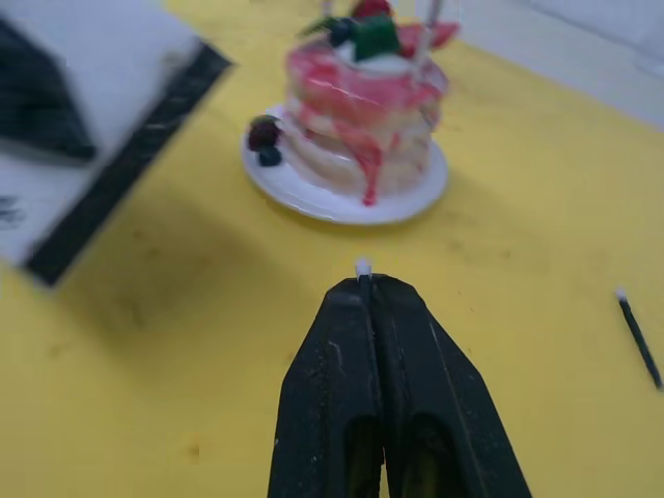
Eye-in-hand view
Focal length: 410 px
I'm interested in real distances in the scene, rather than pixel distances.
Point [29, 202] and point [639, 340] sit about 25.5 centimetres from each other.
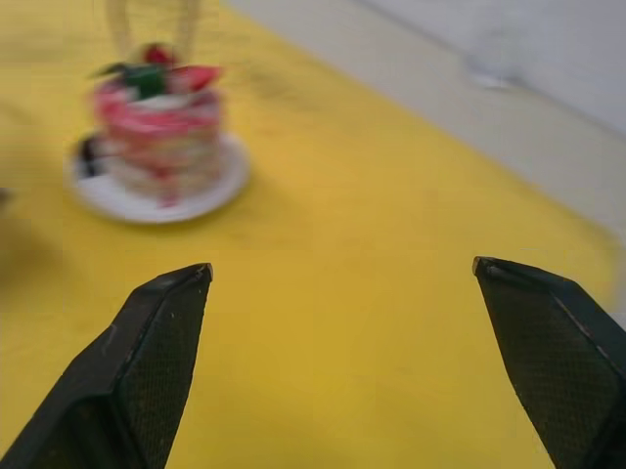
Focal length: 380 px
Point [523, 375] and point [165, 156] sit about 22.5 centimetres from each other.
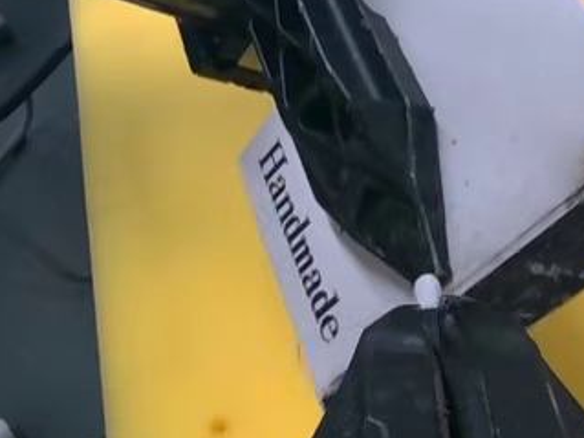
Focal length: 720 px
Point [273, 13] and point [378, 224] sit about 5.0 centimetres from each other.
